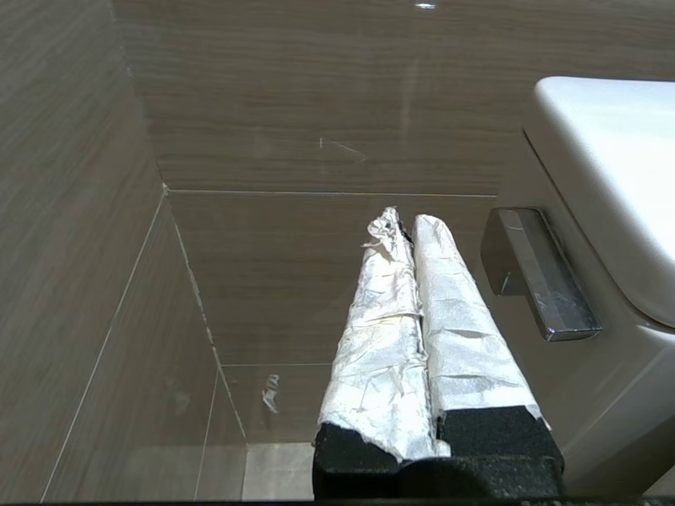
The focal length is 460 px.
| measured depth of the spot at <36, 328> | 0.25 metres |
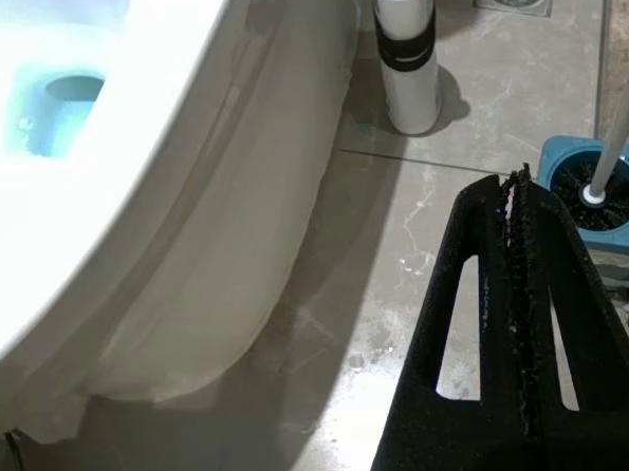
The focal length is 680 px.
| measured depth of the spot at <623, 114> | 0.43 metres |
